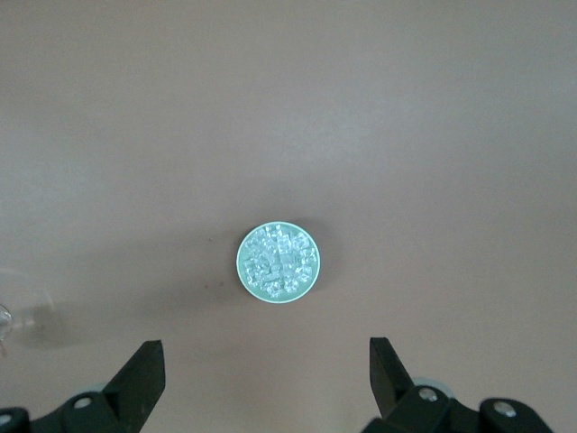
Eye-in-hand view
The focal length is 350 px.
(1) If the hand keeps moving straight where it points, how far until the fingertips are level with the ice at 277,263?
Solution: 41.1 centimeters
(2) Verify: TCP axis passes within 5 centimeters of the ice at 277,263.
Solution: no
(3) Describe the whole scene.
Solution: The camera looks down on a smooth, greyish-beige surface with a small round turquoise container near the middle, full of clear, shiny pieces. Two black gripper fingers with metal screws reach in from the bottom corners. Part of a clear, glass-like object is visible at the left edge.
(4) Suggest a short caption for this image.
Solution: Turquoise bowl of clear pieces below a gripper
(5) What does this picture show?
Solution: A small pale turquoise bowl filled with clear, ice-like pieces sits on a plain greyish-beige surface, with two black gripper fingers at the bottom of the view.
